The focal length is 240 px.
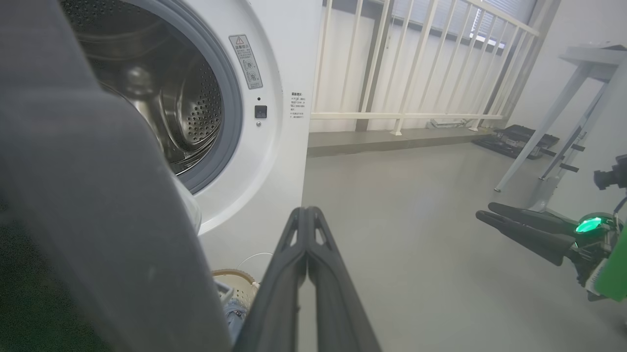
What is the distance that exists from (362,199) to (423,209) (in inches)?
10.35

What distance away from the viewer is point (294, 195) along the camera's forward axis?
1.736 feet

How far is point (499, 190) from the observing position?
50.85 inches

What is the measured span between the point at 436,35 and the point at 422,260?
131.0 centimetres

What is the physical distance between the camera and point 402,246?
83.1 cm

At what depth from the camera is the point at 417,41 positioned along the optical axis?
4.668 feet

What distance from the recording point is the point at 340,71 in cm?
142.8

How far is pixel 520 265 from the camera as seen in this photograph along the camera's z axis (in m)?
0.80

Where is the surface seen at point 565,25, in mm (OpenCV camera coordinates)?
(1887, -1087, 1704)

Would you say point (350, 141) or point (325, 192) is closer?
point (325, 192)

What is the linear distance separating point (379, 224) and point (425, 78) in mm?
1109

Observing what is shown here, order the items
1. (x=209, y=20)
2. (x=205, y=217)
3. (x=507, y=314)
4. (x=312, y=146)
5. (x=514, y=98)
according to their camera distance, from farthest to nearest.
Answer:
1. (x=514, y=98)
2. (x=312, y=146)
3. (x=507, y=314)
4. (x=205, y=217)
5. (x=209, y=20)

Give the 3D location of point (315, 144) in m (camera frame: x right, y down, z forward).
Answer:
(0.018, -0.156, 1.461)

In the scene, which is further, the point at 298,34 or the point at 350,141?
the point at 350,141

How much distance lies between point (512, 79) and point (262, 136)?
2.39 meters

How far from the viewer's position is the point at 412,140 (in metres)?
1.68

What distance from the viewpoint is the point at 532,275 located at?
2.512 feet
